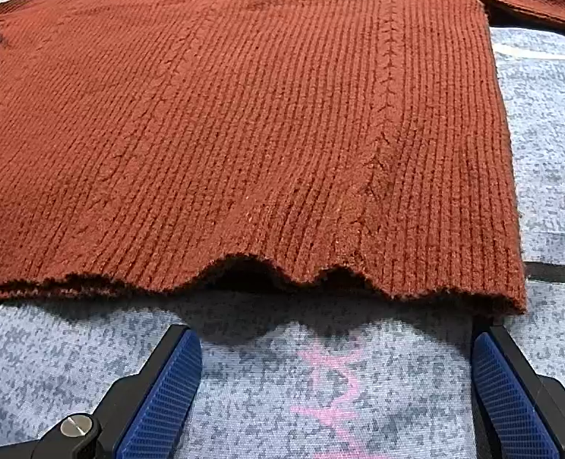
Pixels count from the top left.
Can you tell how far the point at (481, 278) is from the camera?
11.4 centimeters
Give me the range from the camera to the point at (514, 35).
22.8 centimeters
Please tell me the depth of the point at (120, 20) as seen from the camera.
26.8 centimeters
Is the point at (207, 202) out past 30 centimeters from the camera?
no
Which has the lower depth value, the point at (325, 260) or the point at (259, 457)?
the point at (259, 457)
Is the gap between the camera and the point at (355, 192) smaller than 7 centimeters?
no
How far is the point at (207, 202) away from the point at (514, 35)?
21.1 centimeters
